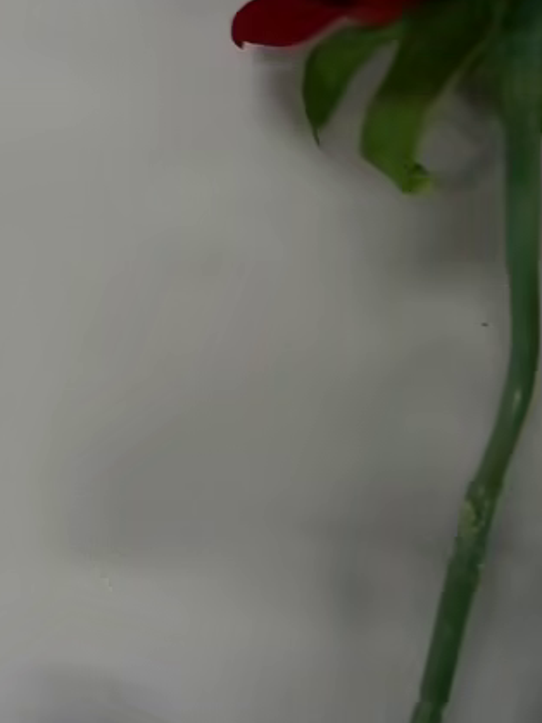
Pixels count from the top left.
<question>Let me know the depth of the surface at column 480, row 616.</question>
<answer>Around 5.1 inches.</answer>
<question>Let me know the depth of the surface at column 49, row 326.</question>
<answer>Around 5.3 inches.</answer>
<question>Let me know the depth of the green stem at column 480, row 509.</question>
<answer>Around 5.1 inches.</answer>
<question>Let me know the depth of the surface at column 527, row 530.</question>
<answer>Around 5.1 inches.</answer>
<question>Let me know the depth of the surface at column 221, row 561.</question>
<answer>Around 5.3 inches.</answer>
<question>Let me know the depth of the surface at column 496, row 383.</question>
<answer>Around 5.1 inches.</answer>
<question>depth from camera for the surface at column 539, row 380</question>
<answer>Around 5.1 inches.</answer>
